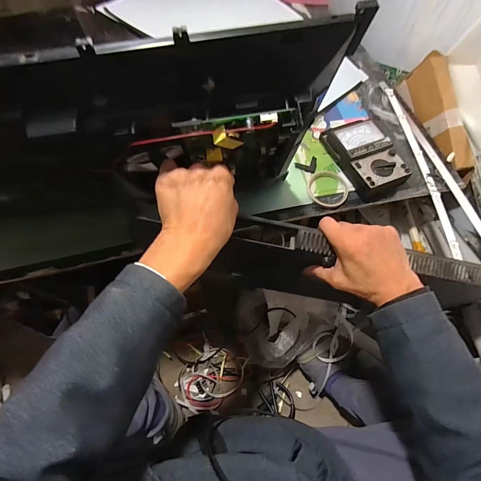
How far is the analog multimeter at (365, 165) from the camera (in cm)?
64.8
